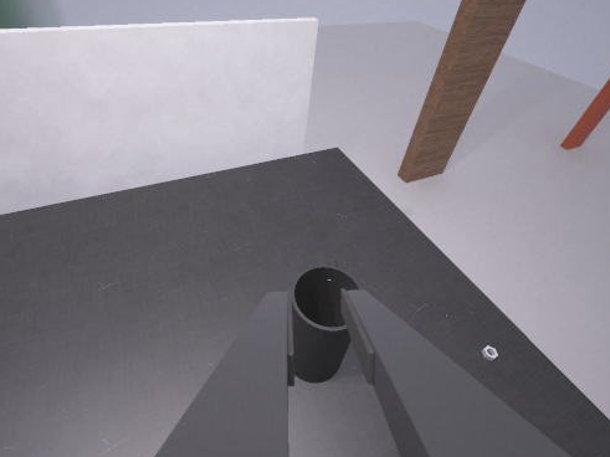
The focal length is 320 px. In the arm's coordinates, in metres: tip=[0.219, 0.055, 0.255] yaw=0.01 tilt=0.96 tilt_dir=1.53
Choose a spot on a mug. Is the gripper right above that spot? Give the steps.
Mug: at (324, 311)
Spot straight below the gripper: (280, 453)
Gap right in the picture ≈ 0.046 m
Gap up in the picture ≈ 0.119 m
Picture right, in the arm's axes = (cos(yaw), sin(yaw)) = (cos(0.01), sin(0.01)) = (1.000, 0.010)
Picture up, in the arm's axes = (-sin(yaw), cos(yaw)) = (-0.010, 1.000)
Move = gap right * picture right + gap up * picture up = 0.046 * (1.000, 0.010) + 0.119 * (-0.010, 1.000) = (0.045, 0.119) m
New position = tip + move = (0.219, 0.055) + (0.045, 0.119) = (0.264, 0.174) m
Length of the move = sqrt(0.045^2 + 0.119^2) = 0.127 m
Lined up (within 0.02 m)? 0.127 >= 0.02, so no
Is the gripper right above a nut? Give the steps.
Nut: at (491, 350)
Spot straight below the gripper: (280, 453)
Gap right in the picture ≈ 0.242 m
Gap up in the picture ≈ 0.094 m
Picture right, in the arm's axes = (cos(yaw), sin(yaw)) = (cos(0.01), sin(0.01)) = (1.000, 0.010)
Picture up, in the arm's axes = (-sin(yaw), cos(yaw)) = (-0.010, 1.000)
Move = gap right * picture right + gap up * picture up = 0.242 * (1.000, 0.010) + 0.094 * (-0.010, 1.000) = (0.241, 0.096) m
New position = tip + move = (0.219, 0.055) + (0.241, 0.096) = (0.460, 0.151) m
Length of the move = sqrt(0.241^2 + 0.096^2) = 0.259 m
Lined up (within 0.02 m)? 0.259 >= 0.02, so no
